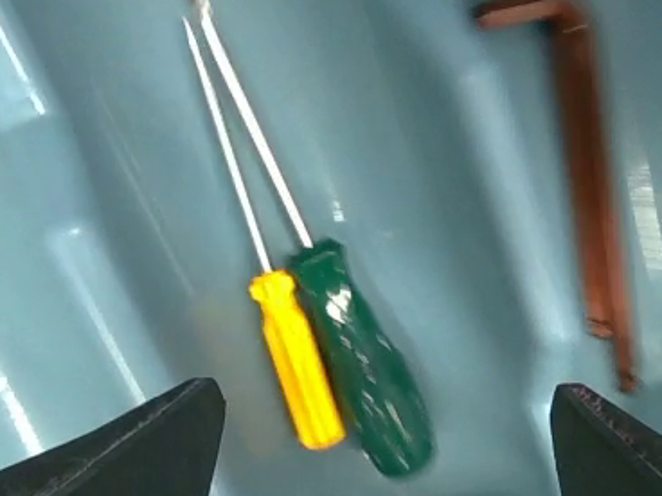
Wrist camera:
<question>Find the depth of point [281, 399].</question>
<answer>0.268 m.</answer>
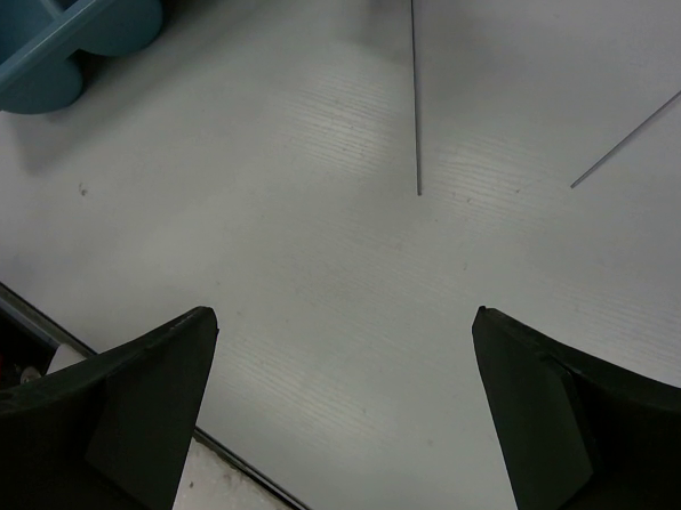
<question>Find the depth of point [246, 179].</question>
<answer>0.415 m.</answer>
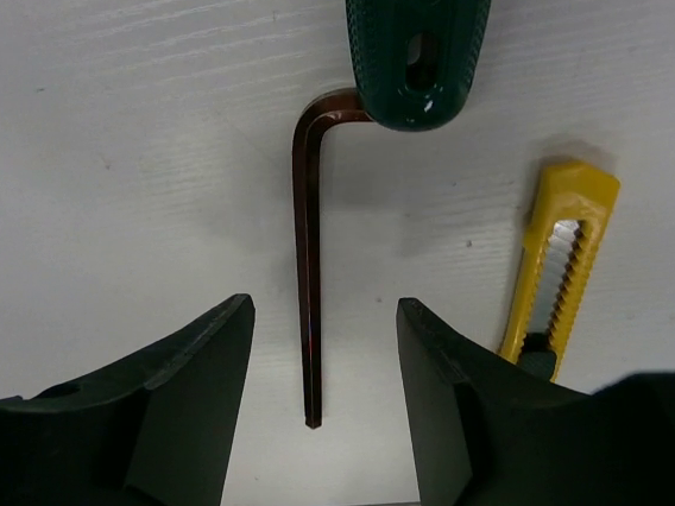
<question>Find the depth of point [210, 416].</question>
<answer>0.107 m.</answer>
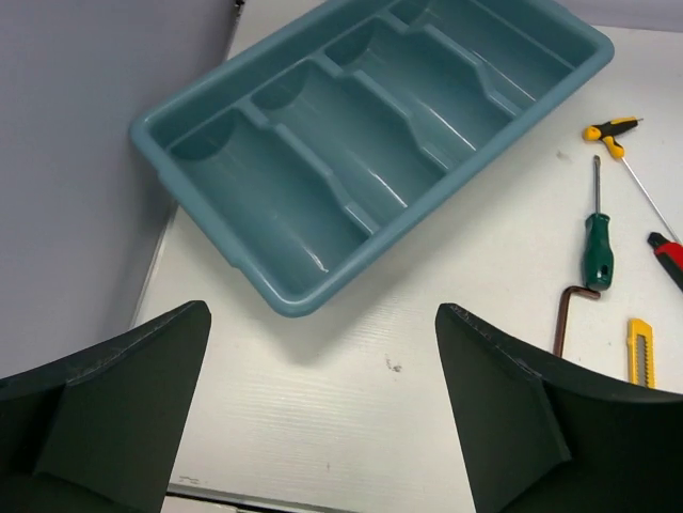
<question>Find the depth of point [225, 327].</question>
<answer>0.457 m.</answer>
